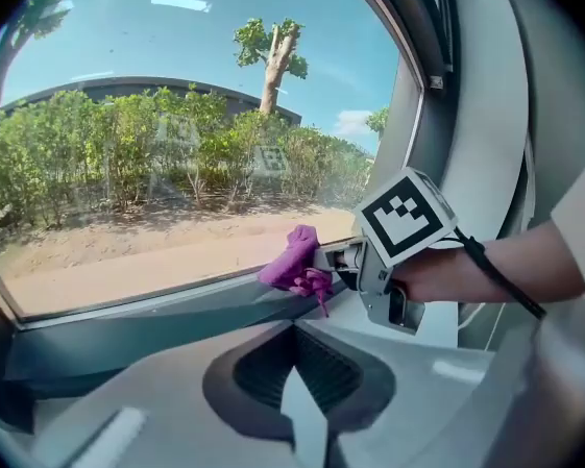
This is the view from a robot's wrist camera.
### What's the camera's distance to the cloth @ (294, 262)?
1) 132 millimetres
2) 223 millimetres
2

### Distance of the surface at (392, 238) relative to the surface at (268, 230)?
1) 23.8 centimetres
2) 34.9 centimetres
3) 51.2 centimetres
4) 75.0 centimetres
4

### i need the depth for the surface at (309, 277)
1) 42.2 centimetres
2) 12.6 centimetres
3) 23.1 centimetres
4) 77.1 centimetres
3

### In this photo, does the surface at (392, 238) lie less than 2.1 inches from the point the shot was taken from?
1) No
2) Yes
1

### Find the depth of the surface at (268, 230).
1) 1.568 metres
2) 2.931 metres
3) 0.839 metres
3

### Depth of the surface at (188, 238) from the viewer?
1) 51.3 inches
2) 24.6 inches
2

